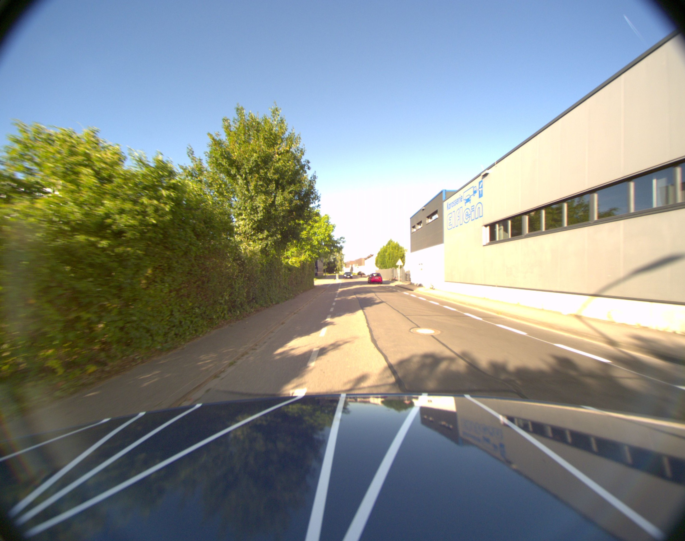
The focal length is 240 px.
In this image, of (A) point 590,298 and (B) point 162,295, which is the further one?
(A) point 590,298

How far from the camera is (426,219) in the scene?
23.9 metres

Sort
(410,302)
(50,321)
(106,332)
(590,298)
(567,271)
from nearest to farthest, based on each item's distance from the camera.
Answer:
(50,321) → (106,332) → (590,298) → (567,271) → (410,302)

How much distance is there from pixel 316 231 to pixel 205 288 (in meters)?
15.2

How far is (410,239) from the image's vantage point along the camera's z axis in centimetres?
2977

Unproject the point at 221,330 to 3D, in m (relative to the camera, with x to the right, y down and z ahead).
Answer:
(-3.65, 1.70, 7.17)

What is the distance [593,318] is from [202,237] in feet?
38.9

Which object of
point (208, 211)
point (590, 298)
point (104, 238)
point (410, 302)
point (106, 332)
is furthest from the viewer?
point (410, 302)

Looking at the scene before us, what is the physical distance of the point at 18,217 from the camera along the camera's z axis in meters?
3.23

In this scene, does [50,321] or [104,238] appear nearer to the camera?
[50,321]

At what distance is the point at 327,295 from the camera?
18.0 metres

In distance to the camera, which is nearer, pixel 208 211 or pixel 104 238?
pixel 104 238

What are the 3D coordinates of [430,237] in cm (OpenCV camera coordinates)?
(820, -340, 2280)

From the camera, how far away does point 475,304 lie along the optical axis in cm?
1345

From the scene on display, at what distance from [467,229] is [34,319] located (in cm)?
1789

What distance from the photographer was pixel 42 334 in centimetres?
313

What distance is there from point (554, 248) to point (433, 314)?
5127 mm

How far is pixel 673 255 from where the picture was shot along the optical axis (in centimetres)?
583

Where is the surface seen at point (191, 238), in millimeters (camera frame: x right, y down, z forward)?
(-3559, -808, 5633)

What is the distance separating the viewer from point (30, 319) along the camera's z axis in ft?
9.66

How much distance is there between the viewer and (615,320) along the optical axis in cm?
710

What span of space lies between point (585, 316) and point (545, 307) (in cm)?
162

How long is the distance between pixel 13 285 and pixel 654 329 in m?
12.3
